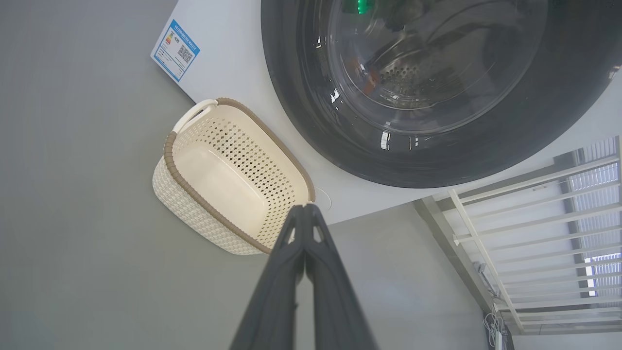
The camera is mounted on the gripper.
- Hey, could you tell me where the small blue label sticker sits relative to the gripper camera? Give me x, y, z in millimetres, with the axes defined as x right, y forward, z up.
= (-244, 433, 220)
